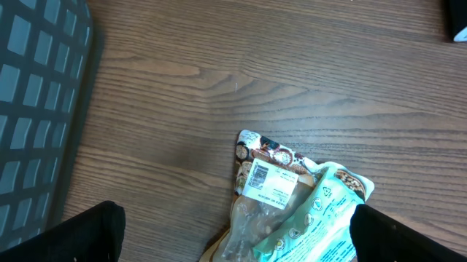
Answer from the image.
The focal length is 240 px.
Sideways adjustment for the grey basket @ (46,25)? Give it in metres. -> 0.152 m left.
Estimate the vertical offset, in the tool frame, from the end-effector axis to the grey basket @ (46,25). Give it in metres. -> 0.066 m up.
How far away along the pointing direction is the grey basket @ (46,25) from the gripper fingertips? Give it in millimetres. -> 136 mm.
